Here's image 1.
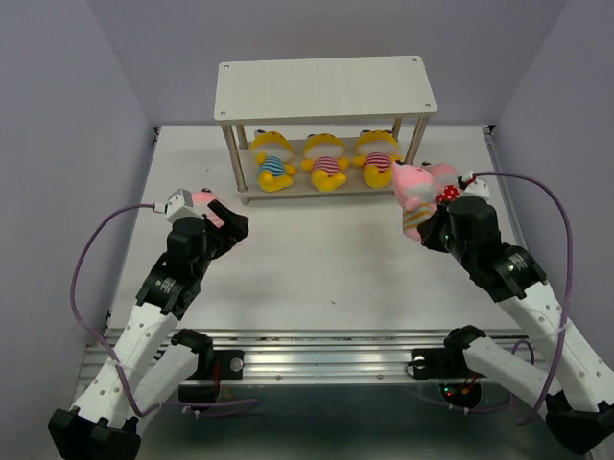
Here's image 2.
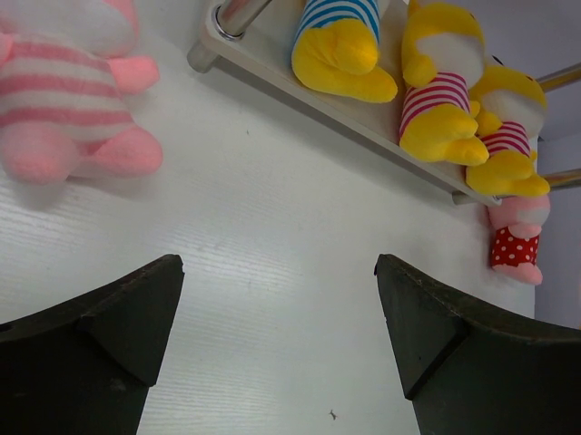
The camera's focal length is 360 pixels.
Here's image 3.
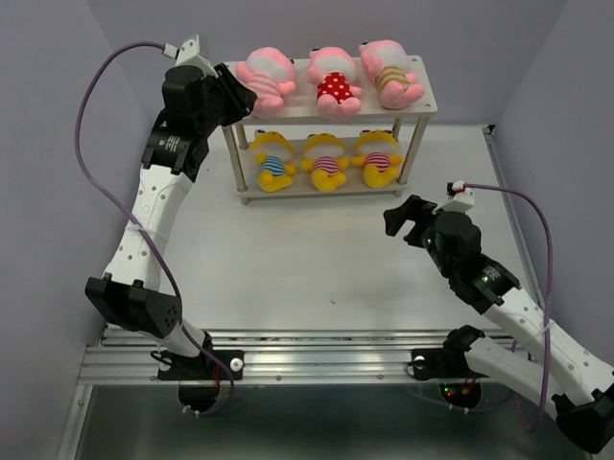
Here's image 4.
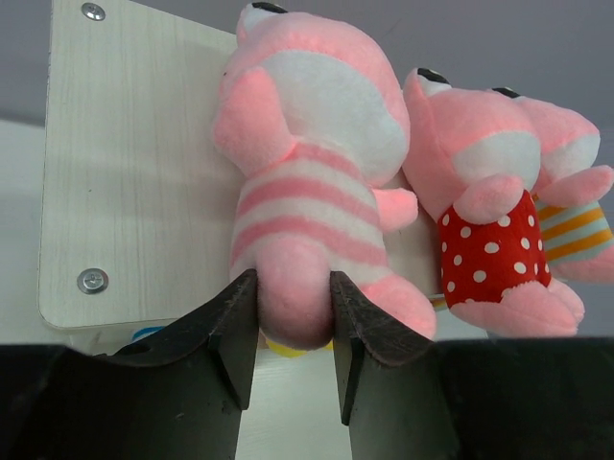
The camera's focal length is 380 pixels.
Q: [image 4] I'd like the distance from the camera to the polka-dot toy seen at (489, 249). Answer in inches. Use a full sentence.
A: From where the picture was taken, the polka-dot toy seen at (489, 249) is about 9.1 in away.
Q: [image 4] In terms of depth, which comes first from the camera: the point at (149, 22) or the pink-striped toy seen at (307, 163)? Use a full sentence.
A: Of the point at (149, 22) and the pink-striped toy seen at (307, 163), the camera is closer to the pink-striped toy seen at (307, 163).
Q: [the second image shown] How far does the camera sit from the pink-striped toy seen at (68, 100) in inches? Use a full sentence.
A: The z-distance from the camera to the pink-striped toy seen at (68, 100) is 8.5 in.
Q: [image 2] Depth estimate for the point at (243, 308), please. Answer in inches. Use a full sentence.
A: The point at (243, 308) lies at roughly 13.5 in from the camera.
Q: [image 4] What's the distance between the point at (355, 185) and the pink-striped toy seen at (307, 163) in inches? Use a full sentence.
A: In the real scene, the point at (355, 185) and the pink-striped toy seen at (307, 163) are separated by 1.0 in, point to point.
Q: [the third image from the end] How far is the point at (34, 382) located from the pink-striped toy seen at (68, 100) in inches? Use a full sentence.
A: As the crow flies, the point at (34, 382) to the pink-striped toy seen at (68, 100) is 8.0 in.
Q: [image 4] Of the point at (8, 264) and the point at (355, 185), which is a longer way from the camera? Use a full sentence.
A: Between the point at (8, 264) and the point at (355, 185), the one lying at greater depth is the point at (8, 264).
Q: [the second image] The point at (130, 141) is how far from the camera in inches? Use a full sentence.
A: The point at (130, 141) is at a depth of 9.5 in.
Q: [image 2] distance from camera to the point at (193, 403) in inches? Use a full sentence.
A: Measured from the camera, the point at (193, 403) is 12.0 in away.
